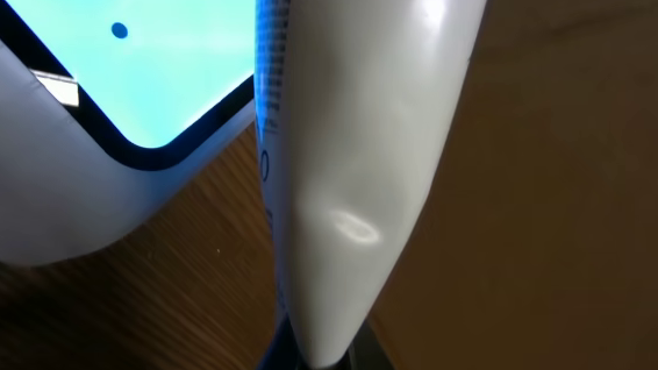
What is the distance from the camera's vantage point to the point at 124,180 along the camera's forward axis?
0.101 m

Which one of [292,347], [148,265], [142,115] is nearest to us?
[292,347]

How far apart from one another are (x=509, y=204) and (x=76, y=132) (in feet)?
0.836

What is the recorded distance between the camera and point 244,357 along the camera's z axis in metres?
0.212

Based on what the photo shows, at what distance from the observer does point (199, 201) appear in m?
0.200

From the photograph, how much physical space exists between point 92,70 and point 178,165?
0.107ft

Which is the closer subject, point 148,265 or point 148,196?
point 148,196

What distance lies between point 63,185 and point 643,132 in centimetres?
26.9

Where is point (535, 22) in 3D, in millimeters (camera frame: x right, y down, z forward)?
(103, -81, 189)

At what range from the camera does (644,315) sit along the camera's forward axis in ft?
0.947

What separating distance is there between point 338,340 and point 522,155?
21.0cm

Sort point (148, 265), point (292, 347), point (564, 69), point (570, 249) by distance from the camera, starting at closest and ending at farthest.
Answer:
point (292, 347) < point (148, 265) < point (564, 69) < point (570, 249)

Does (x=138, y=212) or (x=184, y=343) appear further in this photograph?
(x=184, y=343)

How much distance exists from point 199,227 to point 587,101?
0.724ft

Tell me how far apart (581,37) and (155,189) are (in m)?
0.207

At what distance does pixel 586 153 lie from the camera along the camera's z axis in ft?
0.737

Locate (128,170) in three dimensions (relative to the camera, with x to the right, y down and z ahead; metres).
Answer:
(-0.054, -0.004, 0.101)

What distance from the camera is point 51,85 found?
8.8cm

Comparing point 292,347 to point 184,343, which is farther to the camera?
point 184,343

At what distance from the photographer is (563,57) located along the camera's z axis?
19.6cm

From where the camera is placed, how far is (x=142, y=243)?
0.551ft

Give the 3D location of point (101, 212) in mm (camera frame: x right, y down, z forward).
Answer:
(-62, 7, 101)

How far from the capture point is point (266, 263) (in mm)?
240
